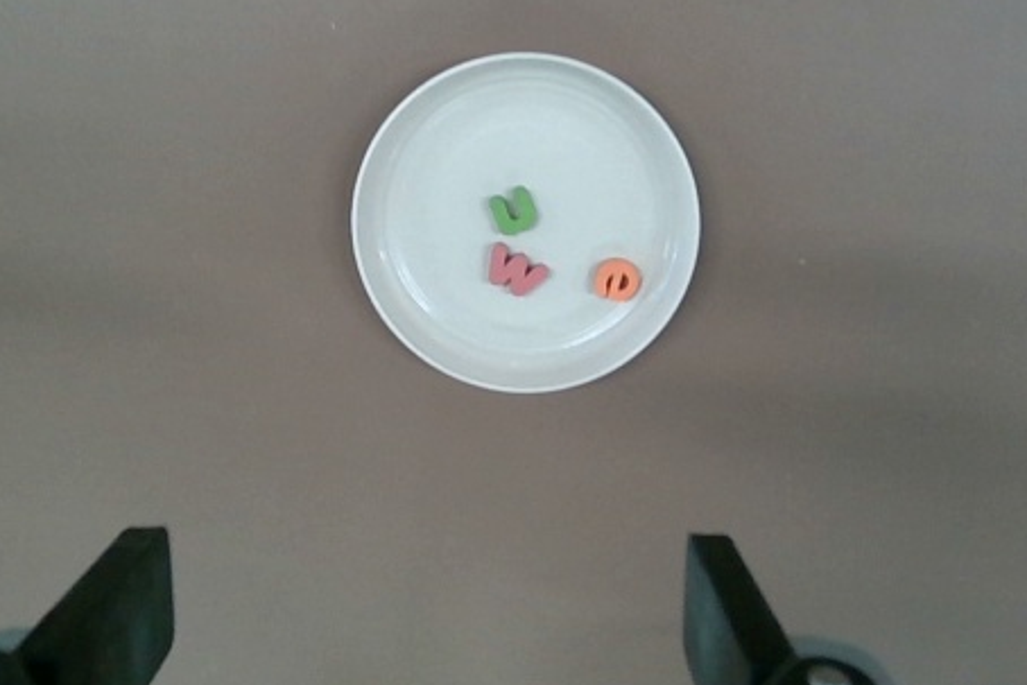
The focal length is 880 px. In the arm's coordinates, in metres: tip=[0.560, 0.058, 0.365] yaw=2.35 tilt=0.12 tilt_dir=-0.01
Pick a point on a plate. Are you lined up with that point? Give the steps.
Plate: pixel (541, 123)
Spot straight below the gripper: (520, 214)
Offset right in the image ≈ 0.013 m
Offset up in the image ≈ 0.053 m
Image right, in the arm's axes = (cos(yaw), sin(yaw)) = (cos(2.35), sin(2.35)) = (-0.703, 0.711)
Image up, in the arm's axes = (-sin(yaw), cos(yaw)) = (-0.711, -0.703)
Move = offset right * image right + offset up * image up = 0.013 * (-0.703, 0.711) + 0.053 * (-0.711, -0.703) = (-0.047, -0.028) m
Target = tip + move = (0.560, 0.058) + (-0.047, -0.028) = (0.513, 0.030) m
Distance to move = sqrt((-0.047)^2 + (-0.028)^2) = 0.055 m
Lined up (within 0.02 m)? 0.055 >= 0.02, so no
